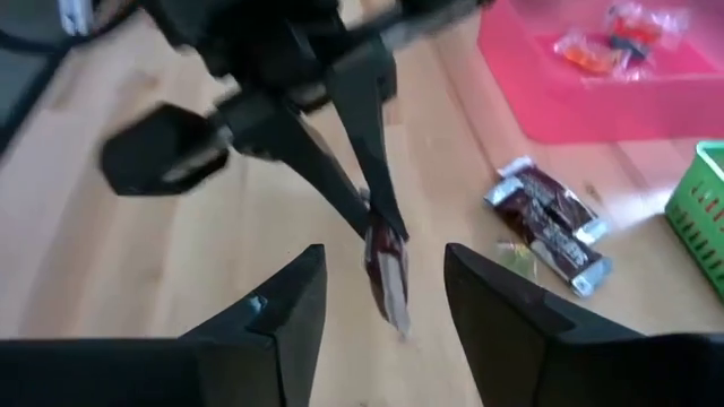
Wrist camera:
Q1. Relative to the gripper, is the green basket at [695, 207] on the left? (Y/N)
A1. N

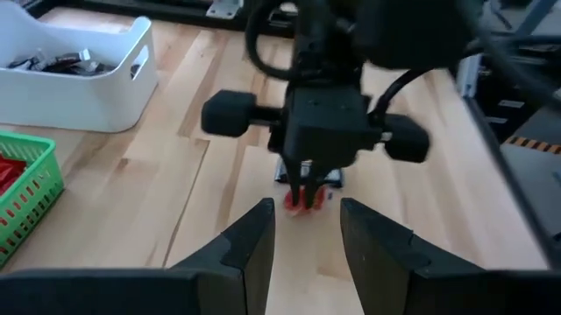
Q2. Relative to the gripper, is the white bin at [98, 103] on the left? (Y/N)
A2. Y

